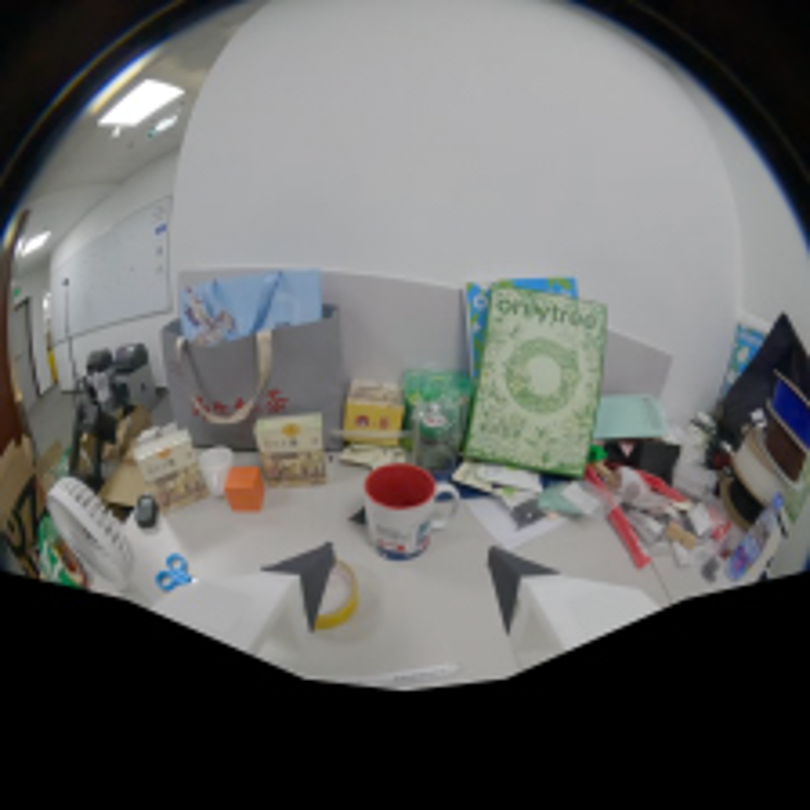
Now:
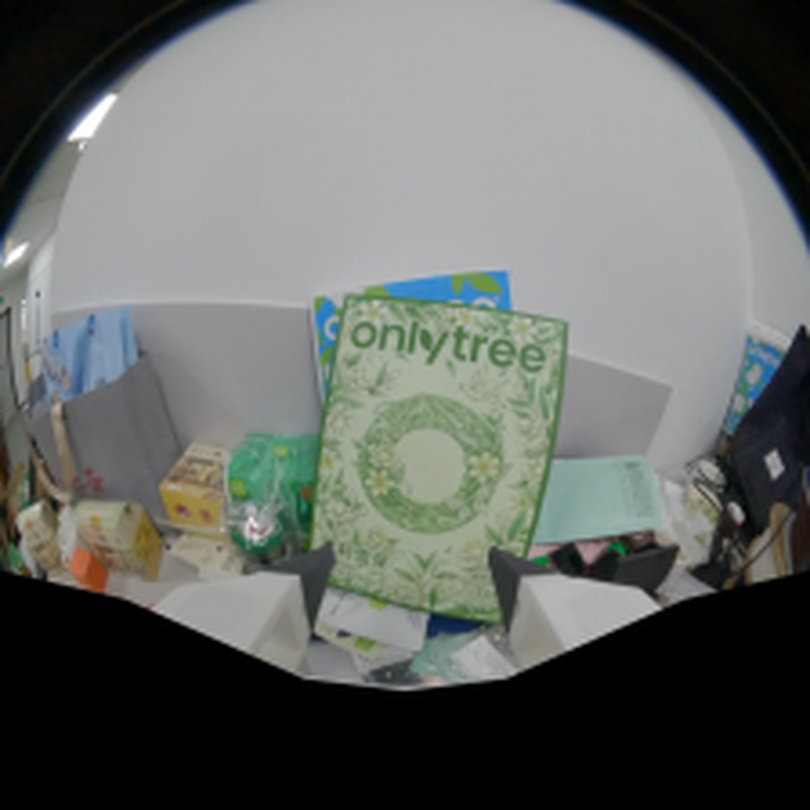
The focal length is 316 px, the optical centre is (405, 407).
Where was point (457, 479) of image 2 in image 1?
[557, 381]
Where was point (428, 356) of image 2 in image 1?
[539, 318]
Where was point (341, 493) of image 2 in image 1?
[494, 393]
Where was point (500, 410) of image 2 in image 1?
[576, 347]
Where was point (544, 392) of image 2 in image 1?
[596, 339]
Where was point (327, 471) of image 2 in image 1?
[485, 381]
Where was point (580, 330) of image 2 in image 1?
[610, 313]
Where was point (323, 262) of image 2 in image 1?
[470, 262]
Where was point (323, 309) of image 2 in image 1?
[472, 290]
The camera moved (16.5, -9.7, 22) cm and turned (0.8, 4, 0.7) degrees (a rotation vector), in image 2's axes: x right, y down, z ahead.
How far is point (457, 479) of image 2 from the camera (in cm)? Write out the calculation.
In image 1: (557, 381)
Lens distortion: too large to triangulate
Depth by eye ≈ 26.0 cm
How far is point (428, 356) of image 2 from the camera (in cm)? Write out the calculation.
In image 1: (539, 318)
Lens distortion: too large to triangulate
Depth by eye ≈ 26.7 cm
